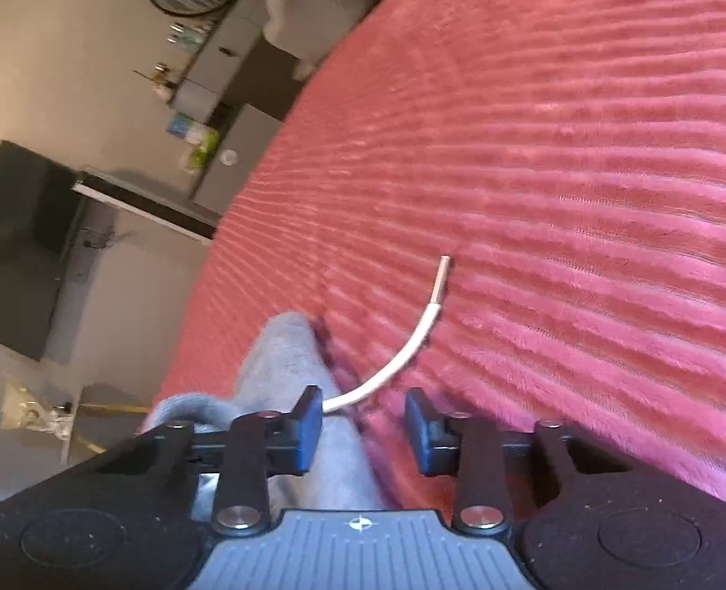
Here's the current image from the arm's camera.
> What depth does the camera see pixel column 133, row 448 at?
The scene depth at pixel column 133, row 448 is 0.07 m.
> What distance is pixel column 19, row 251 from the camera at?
In this image, the depth of pixel column 19, row 251 is roughly 1.39 m.
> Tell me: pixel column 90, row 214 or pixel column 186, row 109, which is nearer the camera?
Weighing pixel column 90, row 214 against pixel column 186, row 109 for camera distance, the nearer is pixel column 186, row 109.
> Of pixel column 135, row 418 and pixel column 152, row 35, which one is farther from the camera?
Depth comparison of pixel column 152, row 35 and pixel column 135, row 418: the farther is pixel column 135, row 418.
